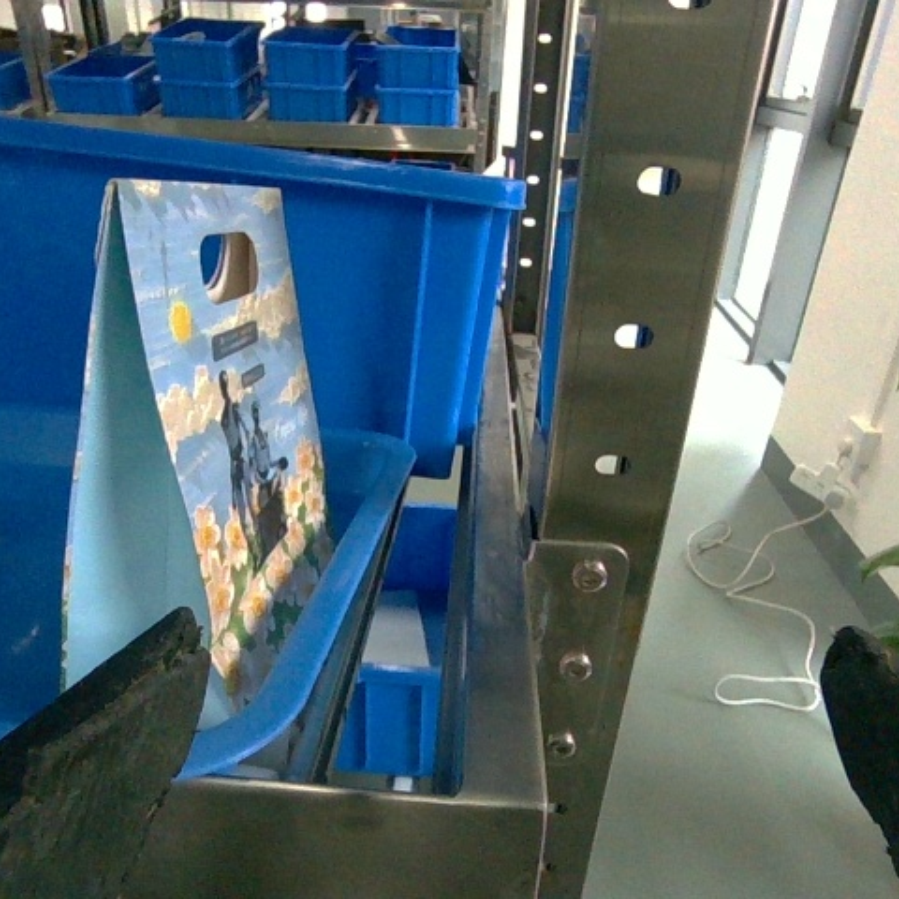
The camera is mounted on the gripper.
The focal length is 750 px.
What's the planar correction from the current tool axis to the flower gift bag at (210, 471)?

7.9 cm left and 3.9 cm down

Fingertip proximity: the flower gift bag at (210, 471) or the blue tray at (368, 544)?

the flower gift bag

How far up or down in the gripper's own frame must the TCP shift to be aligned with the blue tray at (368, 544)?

9.9 cm down

